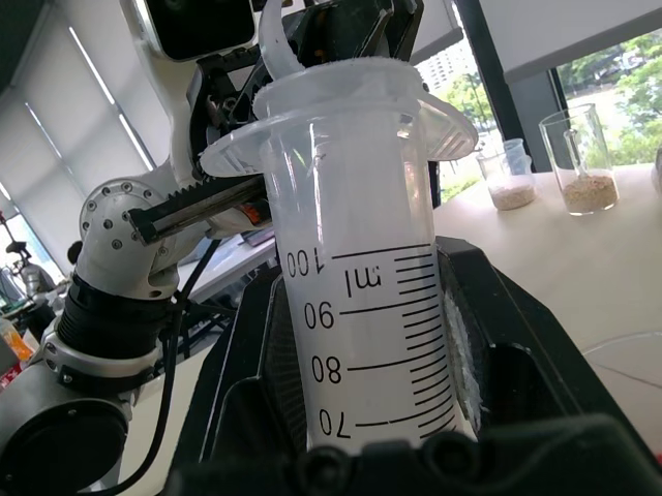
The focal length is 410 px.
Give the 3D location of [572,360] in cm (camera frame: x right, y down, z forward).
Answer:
(3.7, 1.7, 6.0)

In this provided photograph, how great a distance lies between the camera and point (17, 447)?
0.20 meters

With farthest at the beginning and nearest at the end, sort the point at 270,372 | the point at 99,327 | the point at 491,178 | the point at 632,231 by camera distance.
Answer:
the point at 491,178 > the point at 632,231 > the point at 99,327 > the point at 270,372

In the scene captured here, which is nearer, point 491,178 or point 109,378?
point 109,378

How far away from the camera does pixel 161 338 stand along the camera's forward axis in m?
0.27

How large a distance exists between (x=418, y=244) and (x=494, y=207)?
0.63 metres

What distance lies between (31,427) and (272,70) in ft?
0.73

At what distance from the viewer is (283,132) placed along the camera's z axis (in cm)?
7.9

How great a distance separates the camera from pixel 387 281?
7.6 cm

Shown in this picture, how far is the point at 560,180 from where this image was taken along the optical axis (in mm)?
479

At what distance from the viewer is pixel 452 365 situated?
3.26 inches

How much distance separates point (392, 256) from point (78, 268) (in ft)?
0.68

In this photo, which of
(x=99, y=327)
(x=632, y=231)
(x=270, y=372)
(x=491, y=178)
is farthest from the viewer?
(x=491, y=178)

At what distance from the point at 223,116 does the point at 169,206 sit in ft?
0.13

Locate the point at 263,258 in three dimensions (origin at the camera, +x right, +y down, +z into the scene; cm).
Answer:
(-15.8, 2.9, 103.9)

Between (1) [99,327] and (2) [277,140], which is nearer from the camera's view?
(2) [277,140]

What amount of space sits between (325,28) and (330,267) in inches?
3.30

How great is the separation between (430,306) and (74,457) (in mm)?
241

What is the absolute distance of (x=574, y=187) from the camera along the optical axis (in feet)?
1.54

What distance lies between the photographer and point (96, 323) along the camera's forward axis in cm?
22.5

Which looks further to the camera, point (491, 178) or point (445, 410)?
point (491, 178)

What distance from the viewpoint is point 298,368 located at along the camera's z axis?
3.18 inches

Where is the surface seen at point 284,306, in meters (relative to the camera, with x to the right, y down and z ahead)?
(-0.008, 0.012, 0.082)
